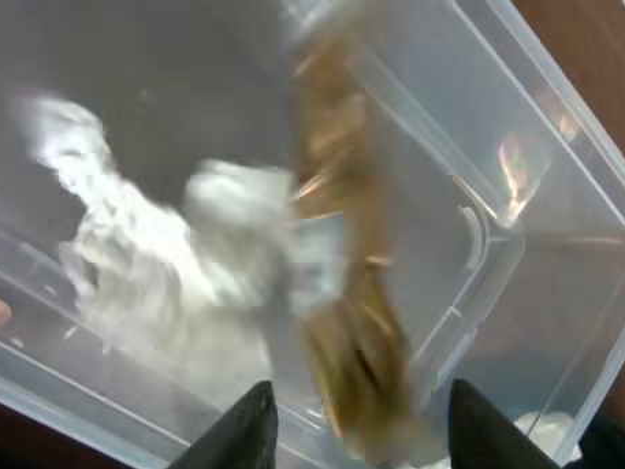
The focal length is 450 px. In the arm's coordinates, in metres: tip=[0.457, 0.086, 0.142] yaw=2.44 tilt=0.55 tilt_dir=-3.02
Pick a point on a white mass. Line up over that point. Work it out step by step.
White mass: pixel (134, 253)
Spot straight below the gripper: (258, 296)
Offset right in the image: about -0.056 m
Offset up in the image: about 0.023 m
Image right, in the arm's axes = (cos(yaw), sin(yaw)) = (cos(2.44), sin(2.44)) = (-0.764, 0.645)
Image up, in the arm's axes = (-sin(yaw), cos(yaw)) = (-0.645, -0.764)
Move = offset right * image right + offset up * image up = -0.056 * (-0.764, 0.645) + 0.023 * (-0.645, -0.764) = (0.028, -0.054) m
Target = tip + move = (0.457, 0.086) + (0.028, -0.054) = (0.485, 0.032) m
Distance to move = sqrt(0.028^2 + (-0.054)^2) = 0.061 m
Already lined up (within 0.02 m)? 0.061 >= 0.02, so no
